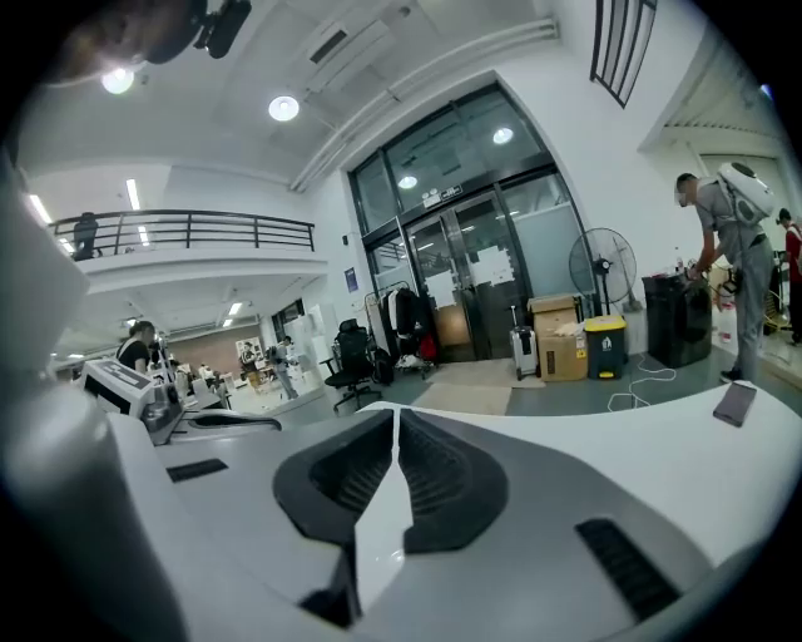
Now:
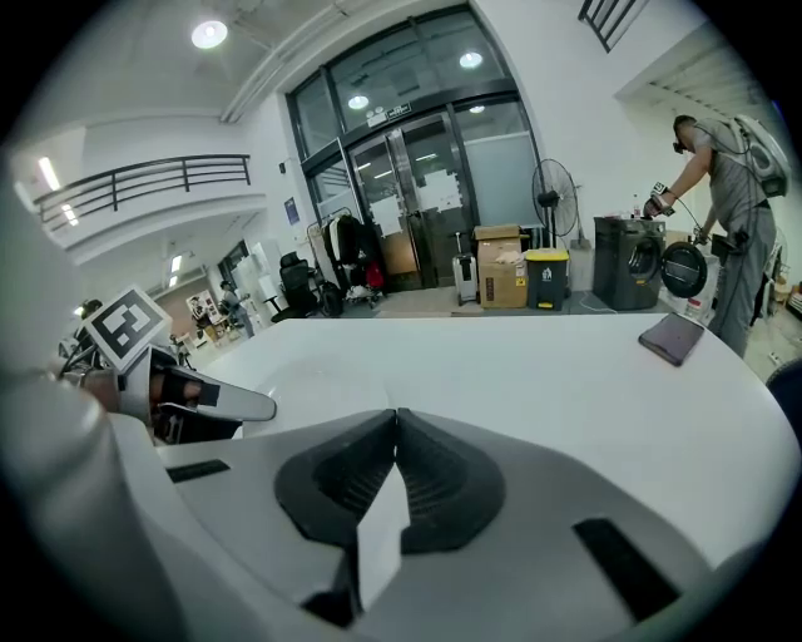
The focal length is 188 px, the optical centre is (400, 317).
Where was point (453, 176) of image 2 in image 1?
[504, 251]
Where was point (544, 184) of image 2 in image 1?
[591, 252]
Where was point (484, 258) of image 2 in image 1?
[542, 331]
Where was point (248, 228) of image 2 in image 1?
[308, 289]
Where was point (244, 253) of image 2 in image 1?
[300, 311]
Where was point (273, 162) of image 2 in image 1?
[337, 234]
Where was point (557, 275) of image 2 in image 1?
[616, 343]
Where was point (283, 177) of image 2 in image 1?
[346, 248]
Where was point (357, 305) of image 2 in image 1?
[408, 374]
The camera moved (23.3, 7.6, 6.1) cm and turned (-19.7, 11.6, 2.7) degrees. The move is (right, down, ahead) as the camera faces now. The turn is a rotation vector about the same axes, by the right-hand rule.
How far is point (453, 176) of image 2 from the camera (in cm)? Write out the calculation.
Match in image 1: (504, 251)
Lens distortion: too large to triangulate
Depth ≈ 207.6 cm
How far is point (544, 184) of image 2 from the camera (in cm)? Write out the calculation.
Match in image 1: (591, 252)
Lens distortion: too large to triangulate
Depth ≈ 167.2 cm
